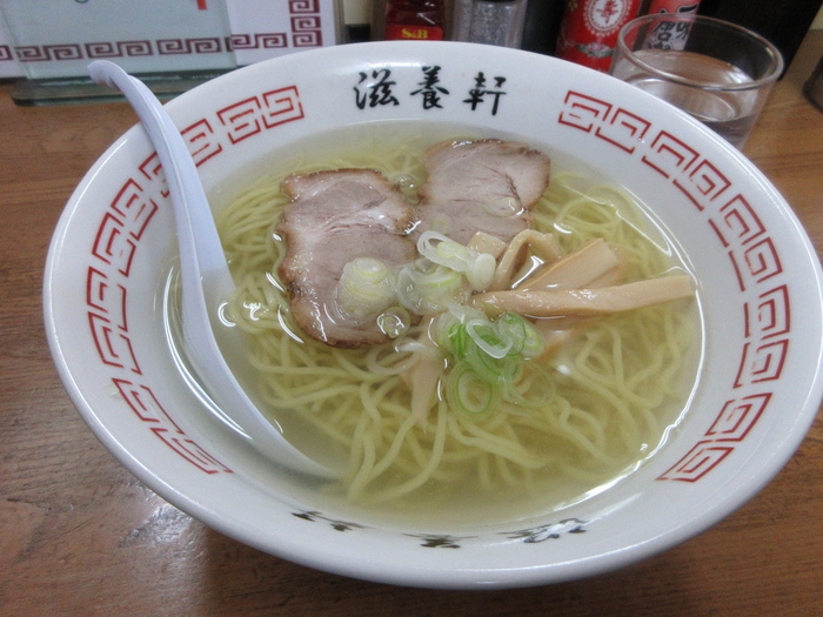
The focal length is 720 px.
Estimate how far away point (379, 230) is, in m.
0.231
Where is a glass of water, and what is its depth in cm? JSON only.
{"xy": [701, 68], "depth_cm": 30.7}
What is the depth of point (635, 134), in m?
0.243
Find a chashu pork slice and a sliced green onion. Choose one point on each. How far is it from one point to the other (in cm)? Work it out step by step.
Chashu pork slice: pixel (336, 242), depth ≈ 22.8 cm
Sliced green onion: pixel (457, 259), depth ≈ 21.0 cm
Difference across the image ≈ 3.8 cm
Depth difference = 22.8 - 21.0 = 1.8 cm
Straight-line distance = √(difference across the image² + depth difference²) = √(3.8² + 1.8²) = 4.2 cm
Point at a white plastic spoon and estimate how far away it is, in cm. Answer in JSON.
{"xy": [205, 279], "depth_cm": 21.8}
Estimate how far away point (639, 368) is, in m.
0.216
